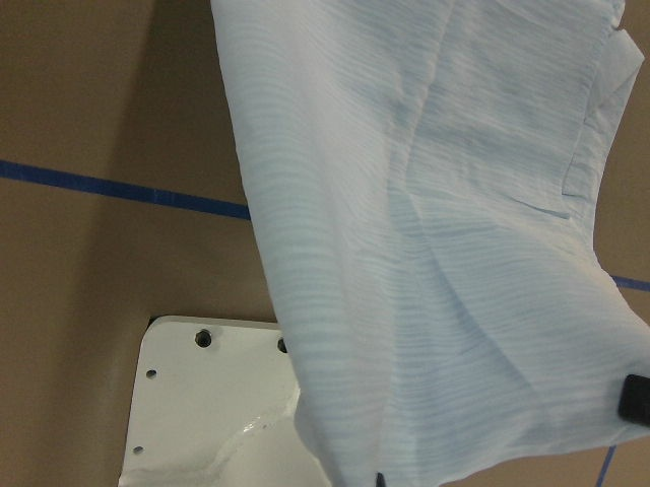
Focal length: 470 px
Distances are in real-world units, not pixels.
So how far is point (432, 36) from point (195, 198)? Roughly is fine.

Roughly 8 inches.

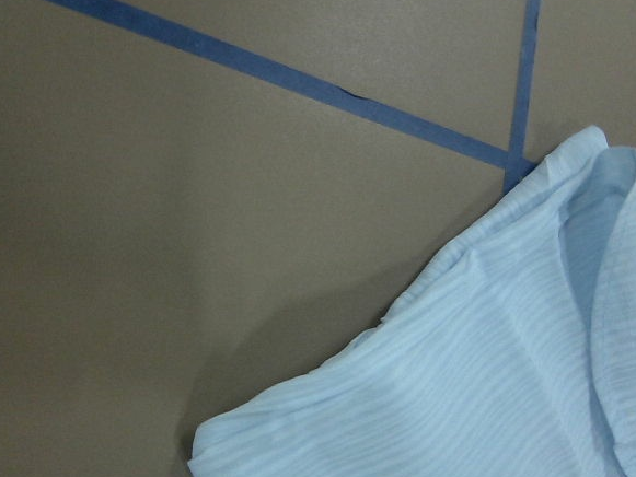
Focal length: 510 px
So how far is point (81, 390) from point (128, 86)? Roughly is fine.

Roughly 5 inches.

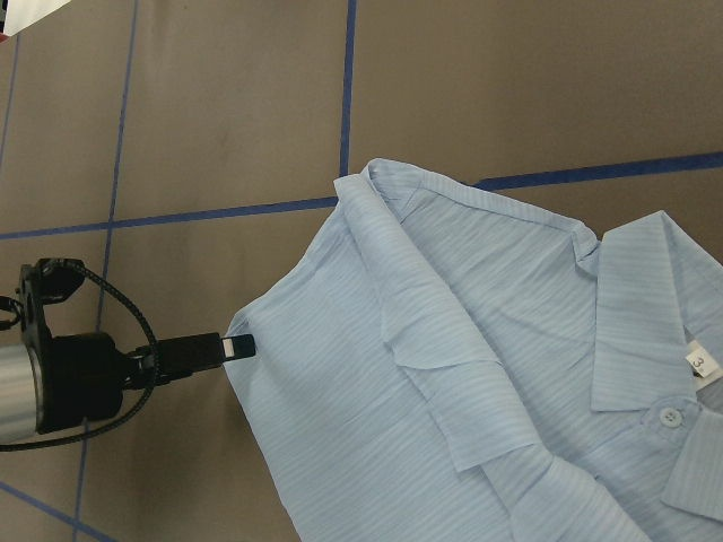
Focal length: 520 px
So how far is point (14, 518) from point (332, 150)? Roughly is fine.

Roughly 28 inches.

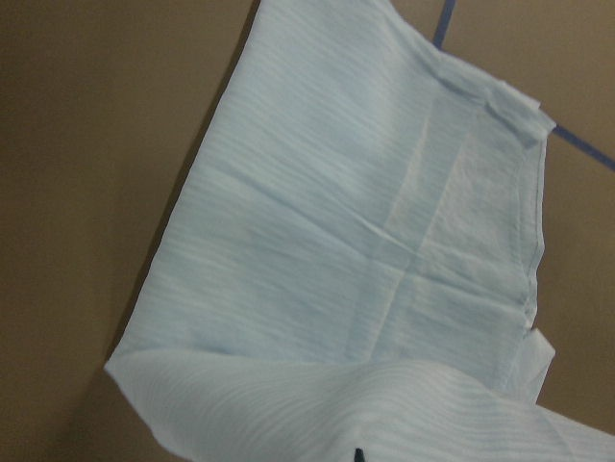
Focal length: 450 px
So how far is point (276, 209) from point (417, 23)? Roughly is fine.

Roughly 8 inches.

